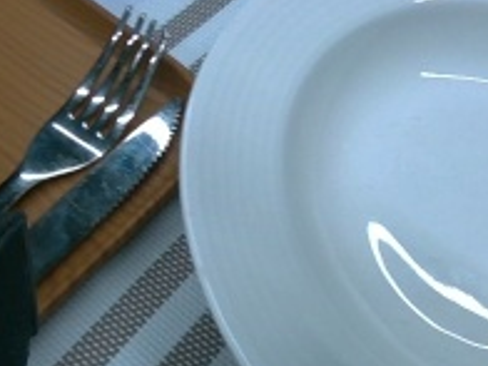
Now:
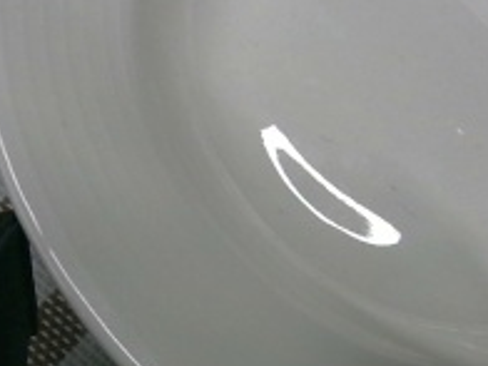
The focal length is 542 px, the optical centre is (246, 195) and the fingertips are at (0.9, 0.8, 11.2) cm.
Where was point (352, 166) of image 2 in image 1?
[460, 280]
